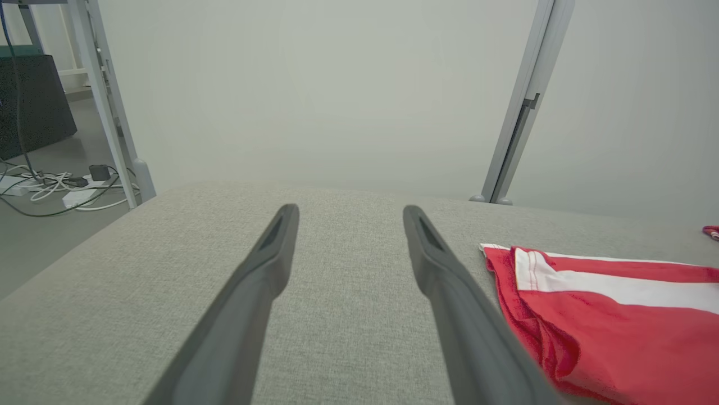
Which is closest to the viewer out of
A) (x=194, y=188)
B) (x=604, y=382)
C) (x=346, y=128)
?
(x=604, y=382)

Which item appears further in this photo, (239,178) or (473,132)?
(239,178)

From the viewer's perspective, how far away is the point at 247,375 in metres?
0.060

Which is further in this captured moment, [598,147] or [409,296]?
[598,147]

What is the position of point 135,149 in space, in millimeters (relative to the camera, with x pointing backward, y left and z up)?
(-807, 667, 133)

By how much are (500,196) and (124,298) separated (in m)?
0.775

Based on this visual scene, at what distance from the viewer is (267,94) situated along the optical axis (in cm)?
68.0

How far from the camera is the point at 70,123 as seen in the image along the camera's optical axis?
147.6 centimetres

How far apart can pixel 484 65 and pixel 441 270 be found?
2.137 feet

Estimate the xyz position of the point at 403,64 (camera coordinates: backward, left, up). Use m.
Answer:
(-0.614, -0.101, 0.287)

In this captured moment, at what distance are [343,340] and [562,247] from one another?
284 mm

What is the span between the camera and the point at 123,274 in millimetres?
257

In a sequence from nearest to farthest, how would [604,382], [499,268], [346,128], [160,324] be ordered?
[604,382], [160,324], [499,268], [346,128]

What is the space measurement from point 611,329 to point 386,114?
0.568m

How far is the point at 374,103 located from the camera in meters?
0.661

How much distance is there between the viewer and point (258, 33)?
61.7 centimetres

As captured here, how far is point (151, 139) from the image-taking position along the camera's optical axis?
78.3 centimetres

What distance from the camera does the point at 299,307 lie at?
0.230 metres

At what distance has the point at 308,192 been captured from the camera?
0.423 metres

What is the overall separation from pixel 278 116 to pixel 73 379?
2.048 feet

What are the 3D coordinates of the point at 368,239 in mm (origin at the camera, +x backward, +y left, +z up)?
(-316, -11, -53)

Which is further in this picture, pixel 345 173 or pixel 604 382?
pixel 345 173

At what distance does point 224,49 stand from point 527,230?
0.720m
